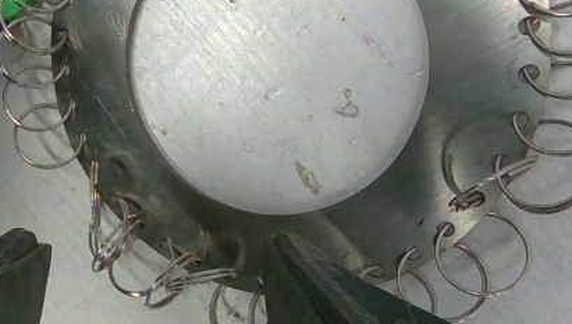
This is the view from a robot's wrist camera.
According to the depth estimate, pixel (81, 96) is 19.0 cm from the camera.
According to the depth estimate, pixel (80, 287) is 21.2 cm from the camera.
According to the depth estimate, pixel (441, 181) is 17.4 cm from the camera.
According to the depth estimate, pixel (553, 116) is 16.4 cm from the camera.
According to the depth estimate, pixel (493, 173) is 17.0 cm from the camera.
